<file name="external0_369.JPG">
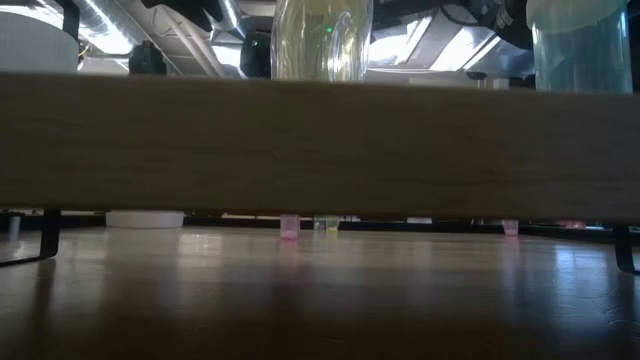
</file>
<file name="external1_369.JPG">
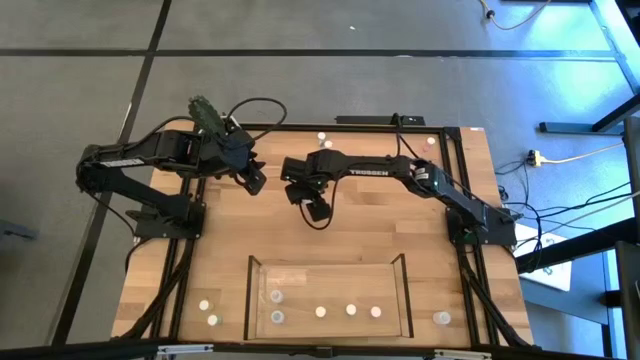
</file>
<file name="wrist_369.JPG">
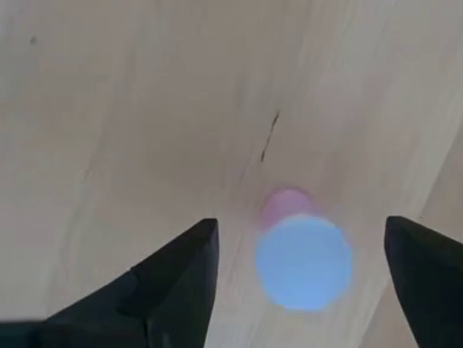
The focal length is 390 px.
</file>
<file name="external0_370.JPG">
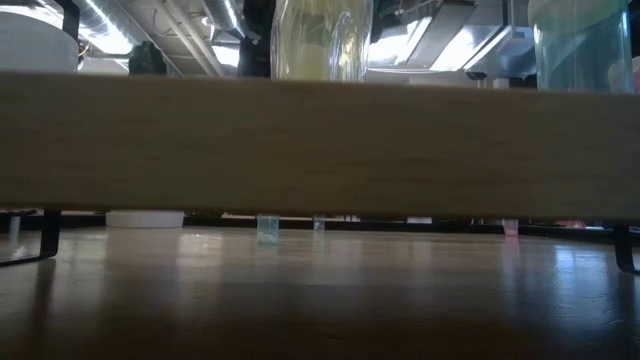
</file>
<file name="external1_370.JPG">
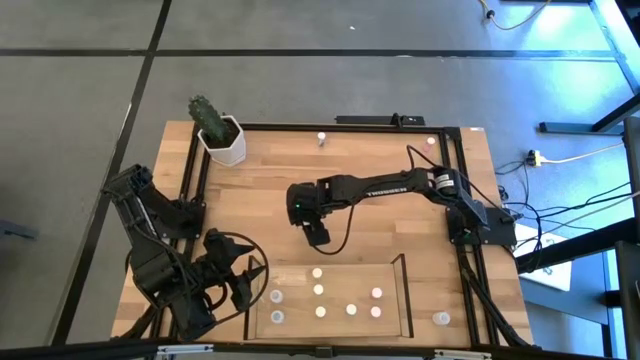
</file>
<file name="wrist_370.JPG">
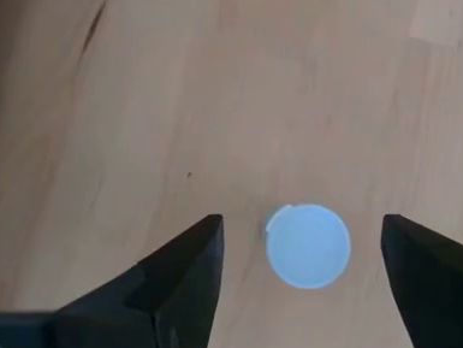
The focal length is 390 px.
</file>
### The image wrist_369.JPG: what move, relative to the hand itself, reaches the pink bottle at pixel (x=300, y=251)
0.001m to the left, 0.000m down, 0.005m back

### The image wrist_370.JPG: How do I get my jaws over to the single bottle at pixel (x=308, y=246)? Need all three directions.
0.003m to the right, 0.006m down, 0.007m forward

